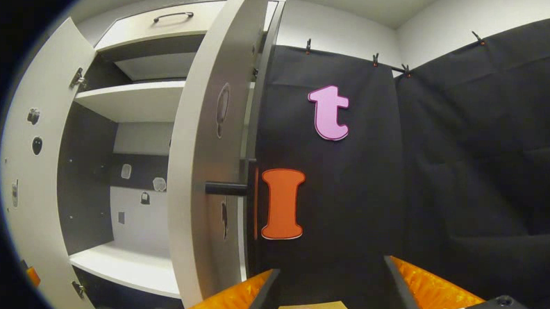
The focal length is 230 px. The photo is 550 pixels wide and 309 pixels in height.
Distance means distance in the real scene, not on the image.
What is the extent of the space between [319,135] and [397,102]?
47.9 centimetres

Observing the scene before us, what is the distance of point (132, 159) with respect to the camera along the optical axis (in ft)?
2.193

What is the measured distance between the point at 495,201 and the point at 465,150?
255mm

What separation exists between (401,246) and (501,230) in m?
0.522

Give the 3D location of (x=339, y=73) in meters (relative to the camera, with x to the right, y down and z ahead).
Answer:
(0.308, -0.477, 1.044)

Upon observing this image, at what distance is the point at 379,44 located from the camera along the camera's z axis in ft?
5.190

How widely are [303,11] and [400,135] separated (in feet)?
4.990

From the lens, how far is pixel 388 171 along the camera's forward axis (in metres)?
0.923

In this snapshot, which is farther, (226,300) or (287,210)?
(287,210)

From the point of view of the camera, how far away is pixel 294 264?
0.866 metres

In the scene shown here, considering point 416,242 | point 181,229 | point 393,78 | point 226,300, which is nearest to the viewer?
point 226,300

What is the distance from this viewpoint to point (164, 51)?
0.485m

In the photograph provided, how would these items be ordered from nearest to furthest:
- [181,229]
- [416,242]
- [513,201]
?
1. [181,229]
2. [513,201]
3. [416,242]

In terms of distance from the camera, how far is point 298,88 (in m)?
1.025

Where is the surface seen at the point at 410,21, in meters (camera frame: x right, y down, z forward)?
(1.160, -1.506, 1.474)

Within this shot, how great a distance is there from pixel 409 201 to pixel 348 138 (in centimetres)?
43.6

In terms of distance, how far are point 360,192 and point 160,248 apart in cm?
85.1

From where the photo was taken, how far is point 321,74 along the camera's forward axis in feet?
3.422

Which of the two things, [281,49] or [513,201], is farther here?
[281,49]

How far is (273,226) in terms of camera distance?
895mm

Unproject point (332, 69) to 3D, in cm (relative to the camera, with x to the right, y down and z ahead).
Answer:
(27.2, -50.3, 105.0)

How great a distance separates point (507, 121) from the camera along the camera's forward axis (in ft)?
1.361

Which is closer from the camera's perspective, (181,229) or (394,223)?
(181,229)
